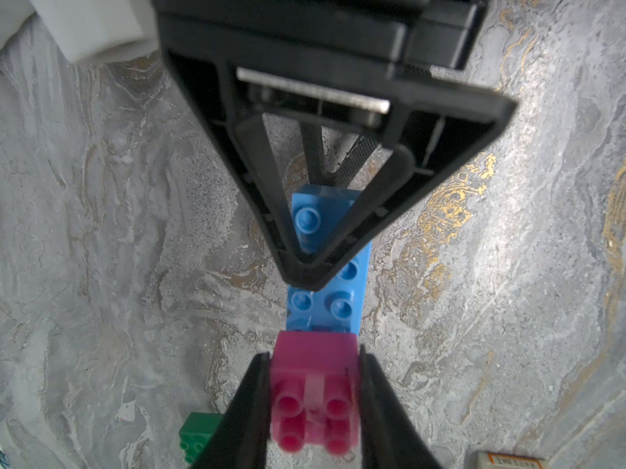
The spot at (x=556, y=250) is at a depth of 15.4 cm.
Checking the spot at (x=207, y=307) against the spot at (x=559, y=172), the one with less depth is the spot at (x=559, y=172).
The camera depth at the spot at (x=106, y=162) is 19.7 cm.
The camera is separated from the spot at (x=583, y=392) by 17.9 cm.
The spot at (x=71, y=376) is farther from the camera than the spot at (x=52, y=226) by 6.4 cm.
